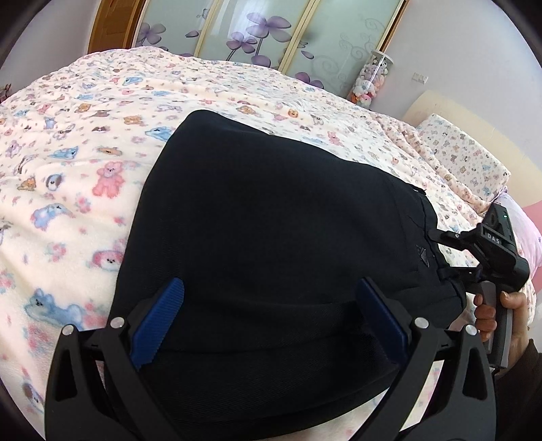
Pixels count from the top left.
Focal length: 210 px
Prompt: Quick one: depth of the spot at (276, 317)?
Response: Somewhere near 4.0 in.

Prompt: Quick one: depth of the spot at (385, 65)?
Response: Somewhere near 53.6 in.

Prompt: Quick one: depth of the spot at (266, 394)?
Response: Somewhere near 2.8 in.

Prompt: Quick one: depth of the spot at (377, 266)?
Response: Somewhere near 6.0 in.

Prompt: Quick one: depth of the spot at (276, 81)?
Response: Somewhere near 31.6 in.

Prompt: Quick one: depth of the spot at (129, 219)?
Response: Somewhere near 4.8 in.

